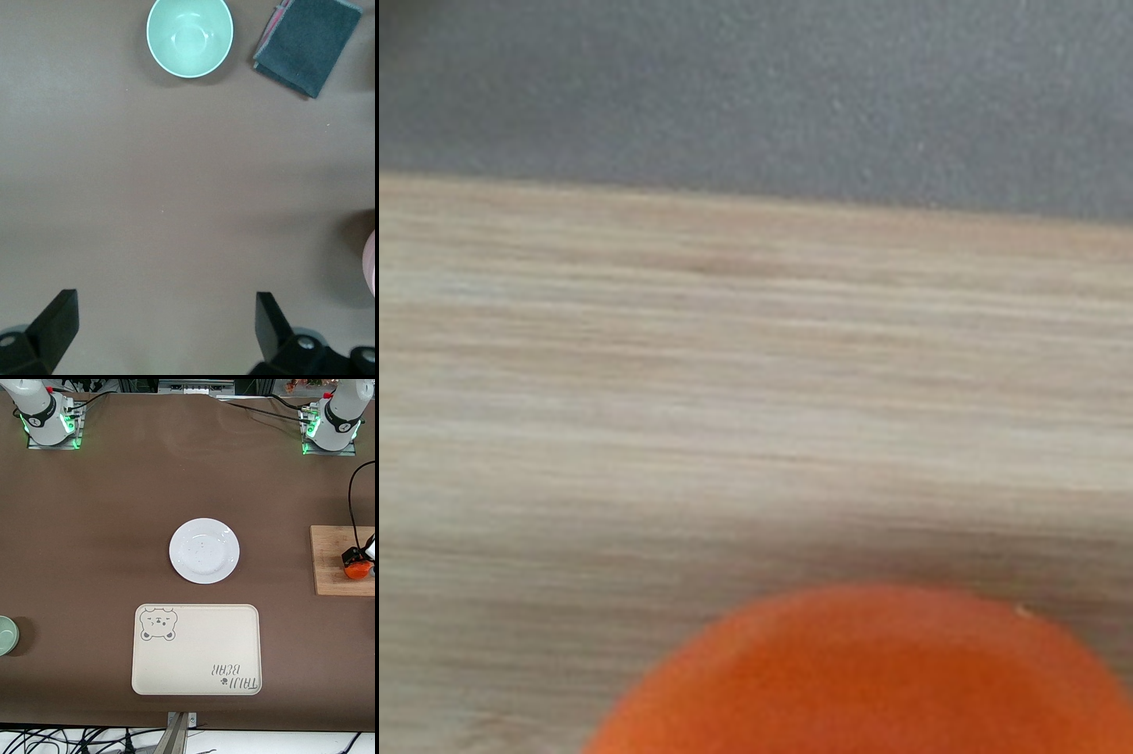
Operator: depth of the spot at pixel (x=568, y=178)
[1] 4.6 inches [2] 8.7 inches
Robot: 2
Operator: depth of the spot at pixel (x=687, y=629)
[1] 5.3 inches [2] 8.2 inches
Robot: 2
Operator: depth of the spot at pixel (x=779, y=411)
[1] 17.5 inches [2] 8.1 inches [3] 1.7 inches [4] 3.7 inches
Robot: 2
